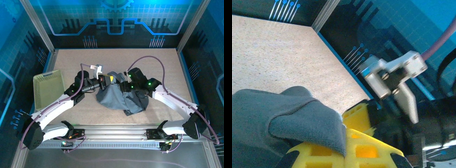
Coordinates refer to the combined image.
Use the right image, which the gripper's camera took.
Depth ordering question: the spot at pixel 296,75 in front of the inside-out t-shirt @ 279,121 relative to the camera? Nope.
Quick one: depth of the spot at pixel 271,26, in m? 0.568 m.
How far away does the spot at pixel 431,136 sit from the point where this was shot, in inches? 6.3 in.
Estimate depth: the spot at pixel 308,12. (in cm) 71.6 cm.
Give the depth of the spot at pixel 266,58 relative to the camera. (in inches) 17.7 in.
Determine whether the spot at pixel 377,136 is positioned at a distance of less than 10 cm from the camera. Nope.
